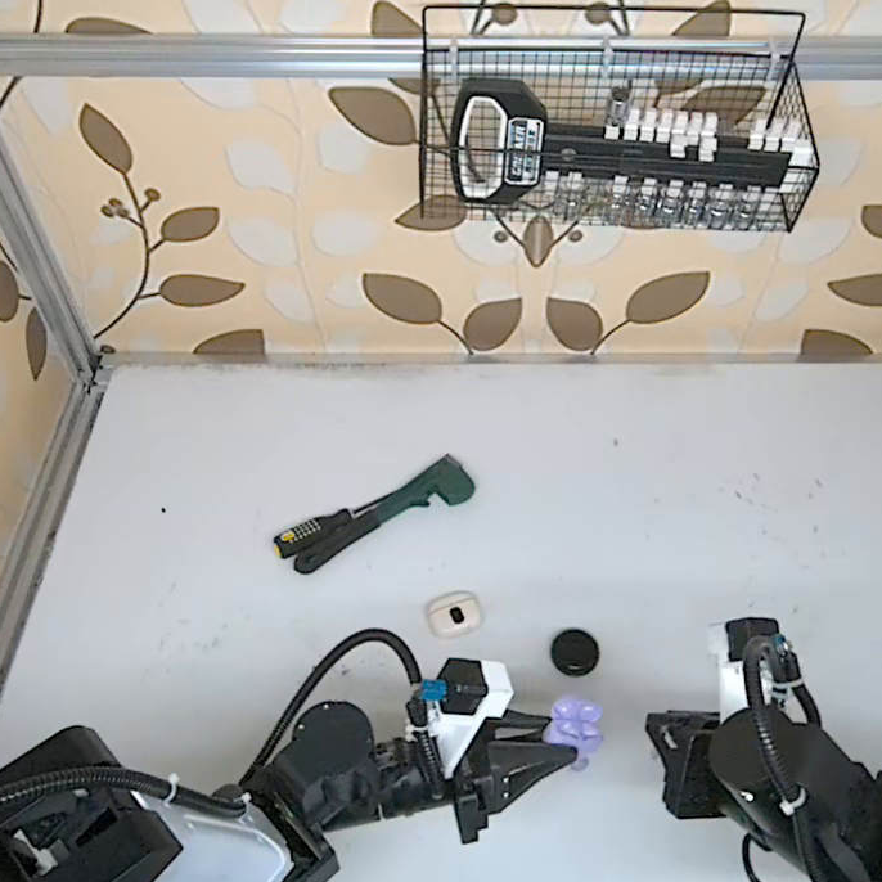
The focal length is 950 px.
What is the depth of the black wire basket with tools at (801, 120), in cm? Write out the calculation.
Physical span ≈ 19.9 cm
Edge pixels: (796, 229), (806, 10)
Span in pixels = √((806 − 796)² + (229 − 10)²) = 219 px
Distance from the camera = focal length × physical span ÷ span in pixels = 950 × 19.9 ÷ 219 = 86.3 cm
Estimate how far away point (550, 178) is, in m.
0.874
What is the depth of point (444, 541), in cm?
106.4
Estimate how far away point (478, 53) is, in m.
0.918
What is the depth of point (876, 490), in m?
1.097
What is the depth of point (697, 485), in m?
1.097
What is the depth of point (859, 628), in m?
0.984
